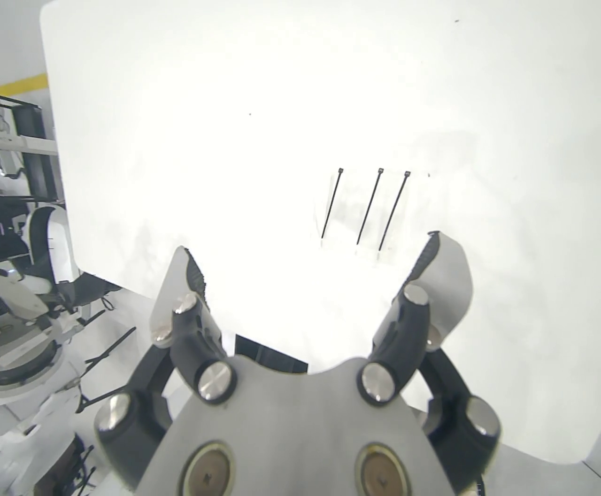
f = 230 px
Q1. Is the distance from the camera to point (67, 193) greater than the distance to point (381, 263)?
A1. Yes.

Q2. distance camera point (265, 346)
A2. 14.6 in.

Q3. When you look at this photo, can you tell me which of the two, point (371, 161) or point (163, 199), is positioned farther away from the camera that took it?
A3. Point (163, 199).

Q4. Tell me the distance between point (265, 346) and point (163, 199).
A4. 13.0 in.

